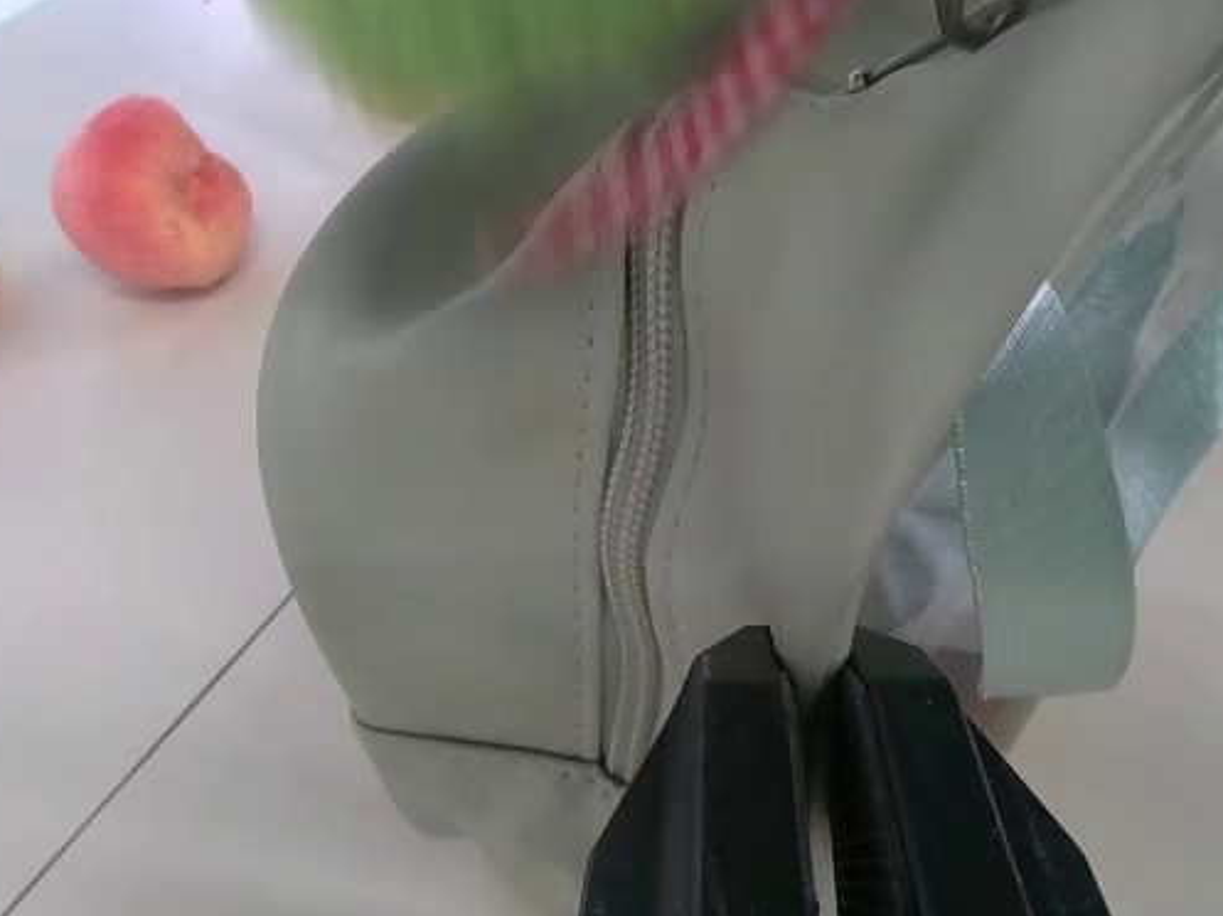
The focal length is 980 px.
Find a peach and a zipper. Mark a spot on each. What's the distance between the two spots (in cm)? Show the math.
Peach: pixel (153, 198), depth ~ 31.3 cm
Zipper: pixel (641, 464), depth ~ 10.7 cm
Difference in the image plane ~ 20.7 cm
Depth difference = 31.3 - 10.7 = 20.6 cm
Distance = sqrt(difference in the image plane**2 + depth difference**2) = sqrt(20.7**2 + 20.6**2) = 29.2 cm
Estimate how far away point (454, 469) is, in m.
0.117
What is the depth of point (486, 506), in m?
0.118
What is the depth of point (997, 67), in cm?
8.3
